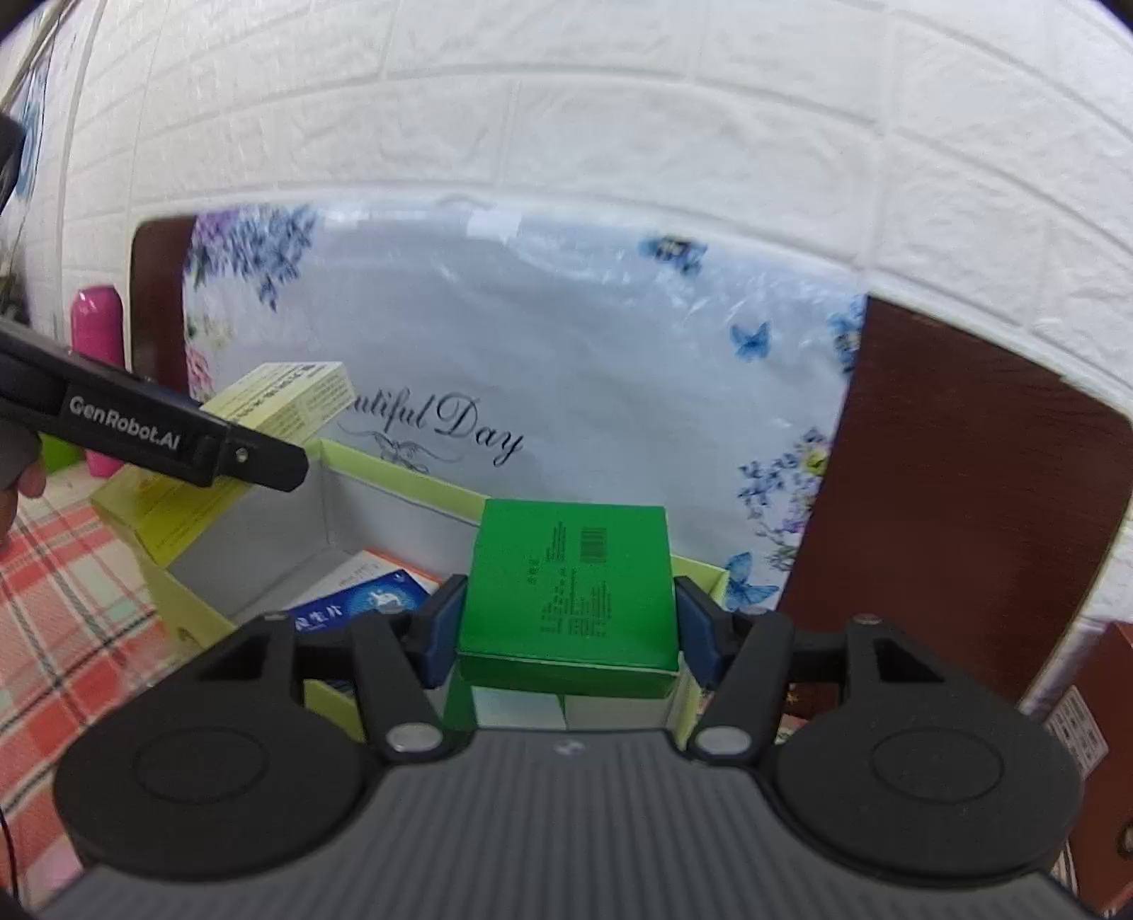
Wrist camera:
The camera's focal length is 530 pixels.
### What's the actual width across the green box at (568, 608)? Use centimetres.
5.2

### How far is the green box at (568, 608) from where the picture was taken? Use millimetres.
126

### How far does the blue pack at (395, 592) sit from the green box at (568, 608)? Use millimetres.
198

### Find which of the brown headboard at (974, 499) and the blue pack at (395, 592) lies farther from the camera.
blue pack

